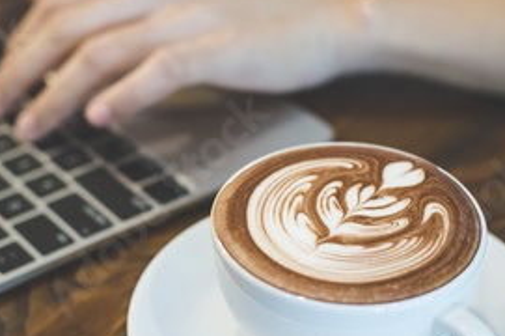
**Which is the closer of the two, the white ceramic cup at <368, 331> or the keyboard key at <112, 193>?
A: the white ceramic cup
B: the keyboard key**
A

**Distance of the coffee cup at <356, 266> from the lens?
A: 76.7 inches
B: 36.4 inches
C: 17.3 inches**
C

